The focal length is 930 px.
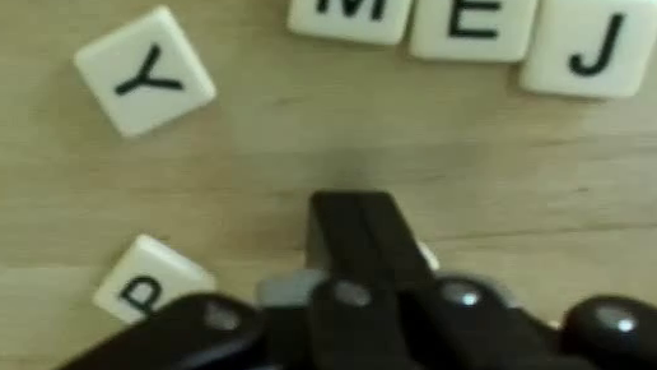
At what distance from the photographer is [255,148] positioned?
17.0 cm

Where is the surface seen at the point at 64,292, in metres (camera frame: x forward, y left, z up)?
(0.186, 0.054, -0.022)

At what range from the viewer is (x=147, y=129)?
0.163 m

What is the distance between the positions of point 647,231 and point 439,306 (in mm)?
69

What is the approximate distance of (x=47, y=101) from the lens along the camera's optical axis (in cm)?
16.3

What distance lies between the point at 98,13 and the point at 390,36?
0.161 ft

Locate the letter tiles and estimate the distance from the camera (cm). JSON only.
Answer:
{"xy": [476, 5], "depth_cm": 15.4}

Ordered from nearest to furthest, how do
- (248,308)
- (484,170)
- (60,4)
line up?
(248,308) < (60,4) < (484,170)

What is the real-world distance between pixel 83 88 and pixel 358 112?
1.93 inches

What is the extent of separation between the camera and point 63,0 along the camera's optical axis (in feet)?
0.503

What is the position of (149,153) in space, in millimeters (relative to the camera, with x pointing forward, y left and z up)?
(169, 33, 6)

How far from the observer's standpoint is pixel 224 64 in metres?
0.161

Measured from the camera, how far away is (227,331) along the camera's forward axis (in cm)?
11.7

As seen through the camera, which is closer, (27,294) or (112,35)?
(112,35)

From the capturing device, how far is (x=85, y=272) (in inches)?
7.21

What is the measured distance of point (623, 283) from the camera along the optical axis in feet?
0.621

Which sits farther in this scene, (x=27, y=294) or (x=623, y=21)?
(x=27, y=294)

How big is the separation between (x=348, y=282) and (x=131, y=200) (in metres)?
0.058
